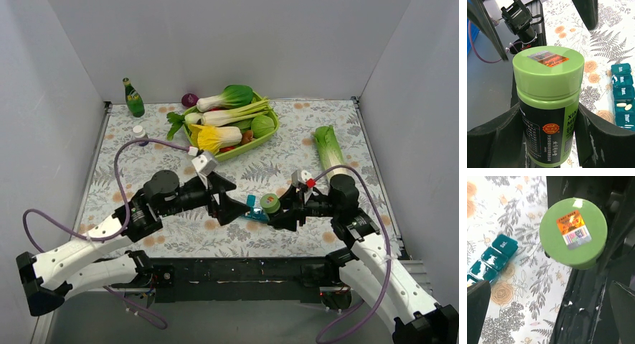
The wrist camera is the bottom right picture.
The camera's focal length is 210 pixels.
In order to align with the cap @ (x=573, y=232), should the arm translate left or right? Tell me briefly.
Easy: right.
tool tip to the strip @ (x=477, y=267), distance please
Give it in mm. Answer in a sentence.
That's about 215 millimetres.
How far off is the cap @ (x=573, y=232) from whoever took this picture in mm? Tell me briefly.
Roughly 148 millimetres from the viewpoint.
